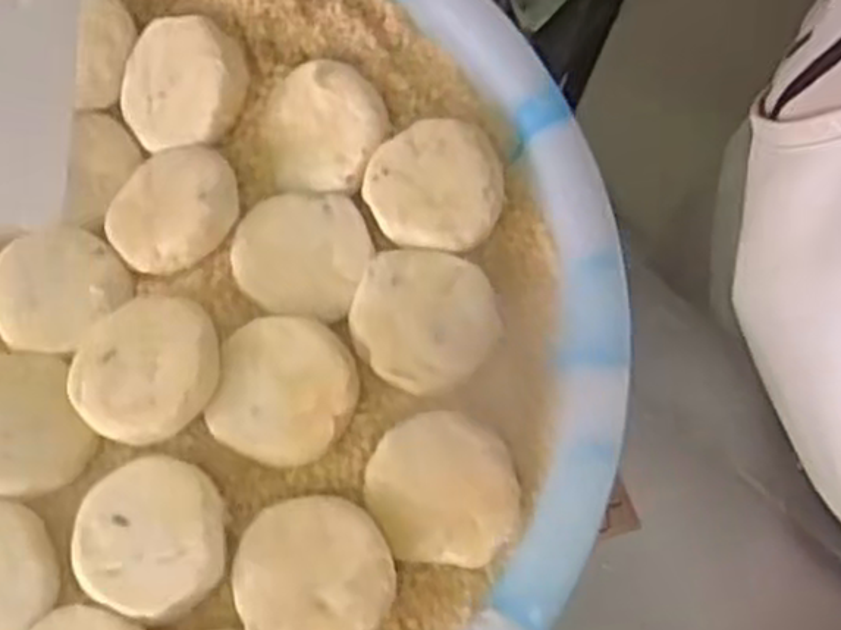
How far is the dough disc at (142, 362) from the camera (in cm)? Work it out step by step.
Edge pixels: (68, 372), (219, 372)
True size: about 5.9 cm
Size in the image = 219 - 68 = 151 px
Focal length: about 1050 px
Distance = focal length * true size / size in the image = 1050 * 5.9 / 151 = 41.0 cm
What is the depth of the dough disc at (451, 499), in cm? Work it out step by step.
Edge pixels: (362, 489), (520, 489)
True size: about 5.9 cm
Size in the image = 520 - 362 = 158 px
Distance = focal length * true size / size in the image = 1050 * 5.9 / 158 = 39.2 cm
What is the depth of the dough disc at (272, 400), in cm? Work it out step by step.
Edge pixels: (210, 401), (358, 401)
True size: about 5.8 cm
Size in the image = 358 - 210 = 148 px
Distance = focal length * true size / size in the image = 1050 * 5.8 / 148 = 41.1 cm
